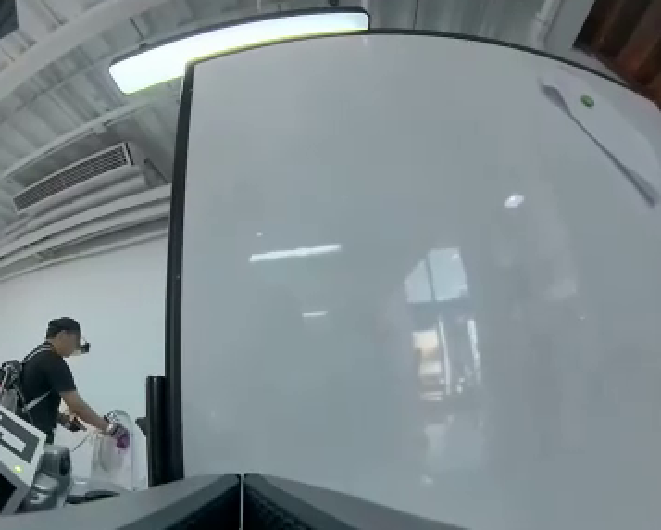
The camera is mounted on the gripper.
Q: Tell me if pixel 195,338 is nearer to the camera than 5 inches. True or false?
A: false
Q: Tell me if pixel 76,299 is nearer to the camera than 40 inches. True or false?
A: false
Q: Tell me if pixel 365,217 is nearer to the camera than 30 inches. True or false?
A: true
